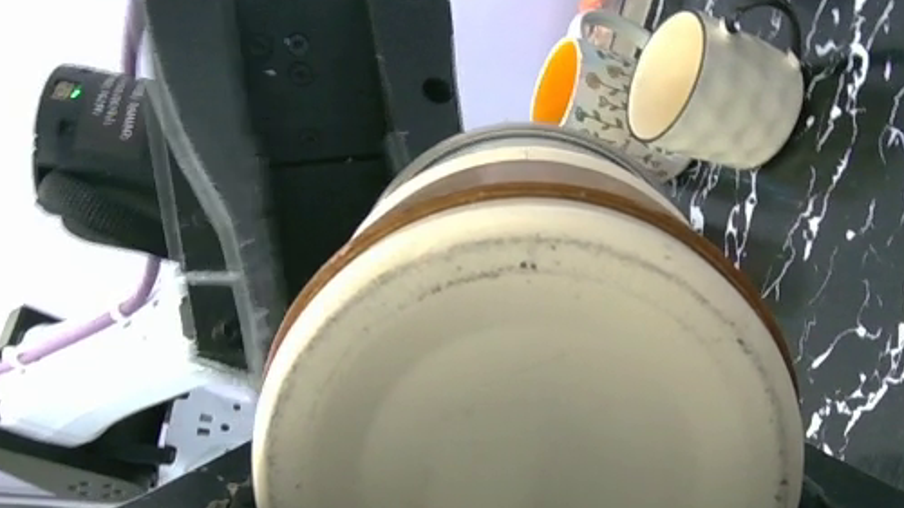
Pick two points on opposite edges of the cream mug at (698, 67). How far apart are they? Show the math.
Physical size ≈ 11.3 cm
Edge pixels: (640, 55), (802, 90)
Size in the image = sqrt((802 - 640)^2 + (90 - 55)^2) = 166 px
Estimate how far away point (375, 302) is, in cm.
7.4
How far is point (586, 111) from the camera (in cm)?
51.7
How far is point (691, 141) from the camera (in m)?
0.46
